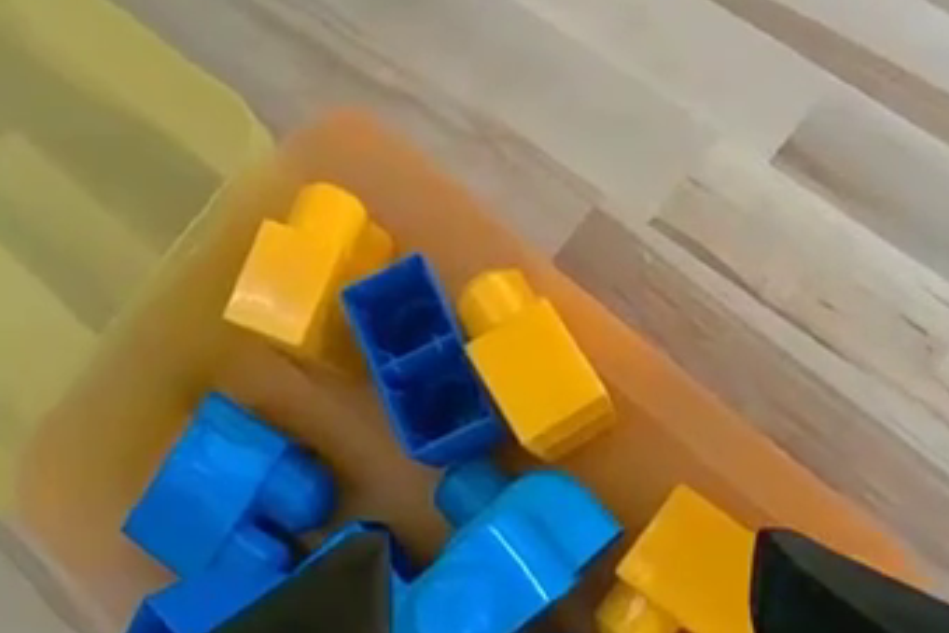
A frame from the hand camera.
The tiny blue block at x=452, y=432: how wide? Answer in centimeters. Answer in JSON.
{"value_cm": 3.1}
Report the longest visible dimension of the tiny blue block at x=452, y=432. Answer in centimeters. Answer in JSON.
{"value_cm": 7.0}
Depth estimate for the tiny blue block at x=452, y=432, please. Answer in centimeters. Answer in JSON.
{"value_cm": 30.9}
